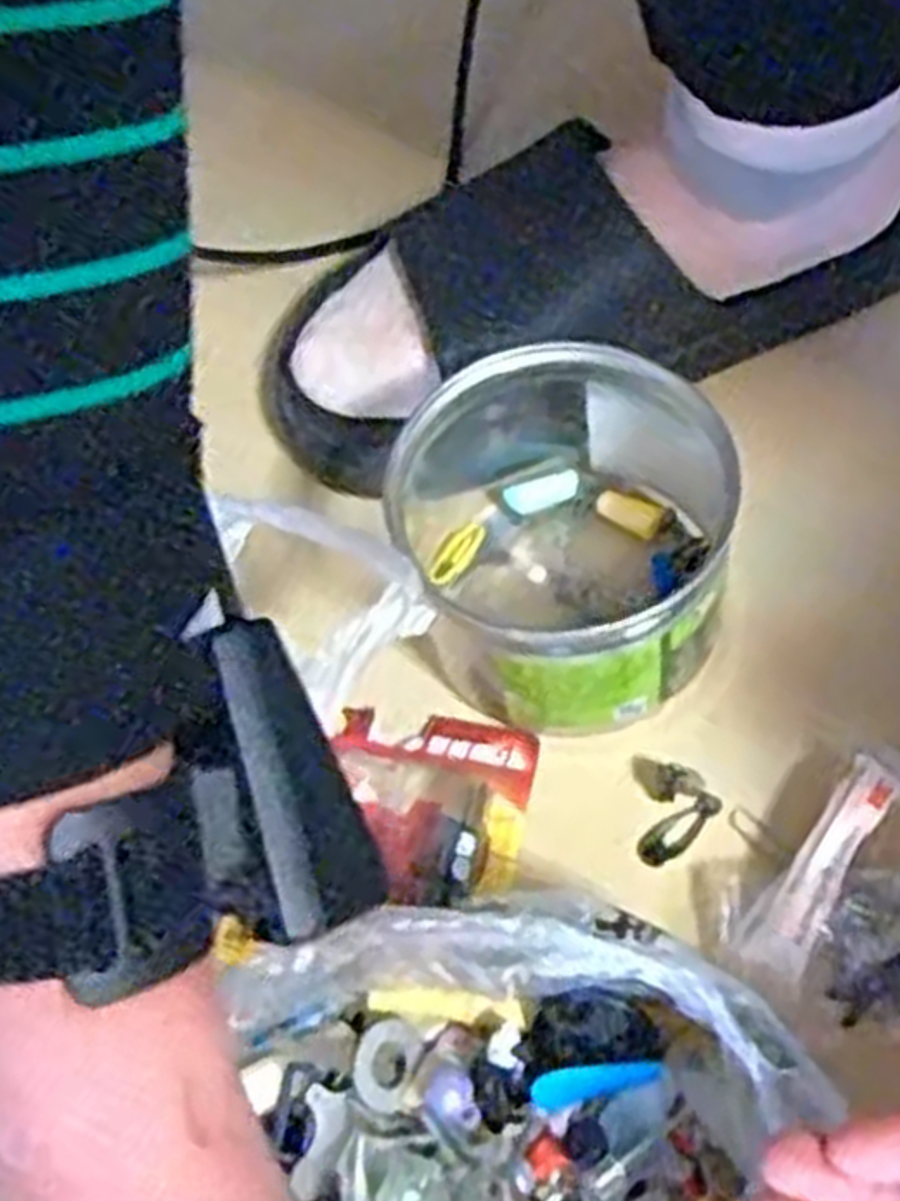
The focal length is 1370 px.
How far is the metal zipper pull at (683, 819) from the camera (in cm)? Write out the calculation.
Opposite edges: (659, 758), (659, 868)
Real size ≈ 3.3 cm
Size in pixels = 868 - 758 = 110 px
Depth = focal length * real size / size in pixels = 1370 * 3.3 / 110 = 41.1 cm
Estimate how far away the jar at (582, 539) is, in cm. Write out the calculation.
Opposite edges: (561, 341), (561, 737)
Real size ≈ 12.5 cm
Size in pixels = 737 - 341 = 396 px
Depth = focal length * real size / size in pixels = 1370 * 12.5 / 396 = 43.2 cm
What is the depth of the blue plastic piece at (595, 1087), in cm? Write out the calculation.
Opposite edges: (528, 1099), (663, 1065)
Real size ≈ 3.7 cm
Size in pixels = sqrt((663 - 528)^2 + (1099 - 1065)^2) = 139 px
Depth = focal length * real size / size in pixels = 1370 * 3.7 / 139 = 36.5 cm
